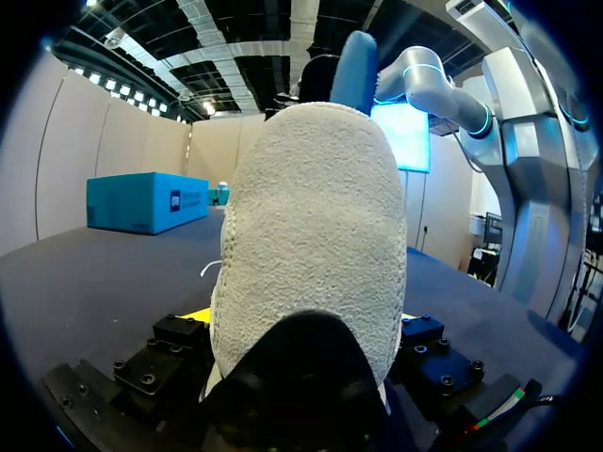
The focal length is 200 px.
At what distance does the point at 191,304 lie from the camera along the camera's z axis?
0.156 metres

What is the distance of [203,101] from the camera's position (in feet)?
15.365

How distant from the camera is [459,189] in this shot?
1.991 meters

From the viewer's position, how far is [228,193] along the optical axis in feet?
6.024

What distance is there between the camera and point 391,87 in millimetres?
384

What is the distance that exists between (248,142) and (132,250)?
7.812ft

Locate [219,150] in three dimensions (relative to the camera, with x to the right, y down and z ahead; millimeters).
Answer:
(-1086, -1084, 2372)

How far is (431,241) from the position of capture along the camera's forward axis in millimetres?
2157

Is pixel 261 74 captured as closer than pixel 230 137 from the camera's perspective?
No

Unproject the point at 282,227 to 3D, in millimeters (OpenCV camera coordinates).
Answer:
(-6, -1, 71)

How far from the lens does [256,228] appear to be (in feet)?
0.238

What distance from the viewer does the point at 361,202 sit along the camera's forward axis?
2.92 inches

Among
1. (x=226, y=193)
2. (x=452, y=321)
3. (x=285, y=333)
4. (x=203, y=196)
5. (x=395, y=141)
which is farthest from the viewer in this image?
(x=226, y=193)

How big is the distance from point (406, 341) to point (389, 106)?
1.902m

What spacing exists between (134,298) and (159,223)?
301 mm

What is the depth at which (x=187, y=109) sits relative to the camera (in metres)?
4.845

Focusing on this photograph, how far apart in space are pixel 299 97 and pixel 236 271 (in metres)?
0.217

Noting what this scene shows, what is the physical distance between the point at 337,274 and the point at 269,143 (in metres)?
0.060

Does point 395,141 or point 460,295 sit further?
point 395,141

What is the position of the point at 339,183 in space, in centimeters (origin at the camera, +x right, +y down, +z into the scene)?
(1.5, -1.8, 7.5)

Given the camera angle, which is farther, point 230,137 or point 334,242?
point 230,137

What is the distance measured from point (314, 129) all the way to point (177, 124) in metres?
3.117

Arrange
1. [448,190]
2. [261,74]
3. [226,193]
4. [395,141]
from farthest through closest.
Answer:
[261,74] → [448,190] → [226,193] → [395,141]
